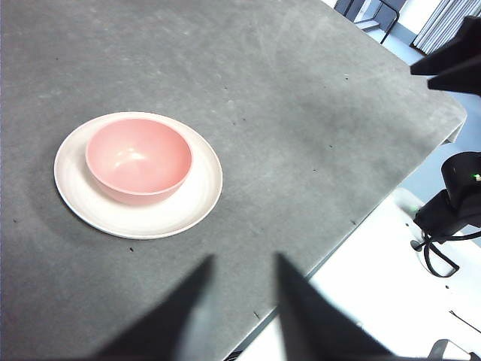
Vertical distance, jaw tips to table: 10.3 inches
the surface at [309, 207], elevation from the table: 0.0 inches
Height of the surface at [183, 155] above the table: 1.1 inches
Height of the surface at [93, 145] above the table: 1.4 inches
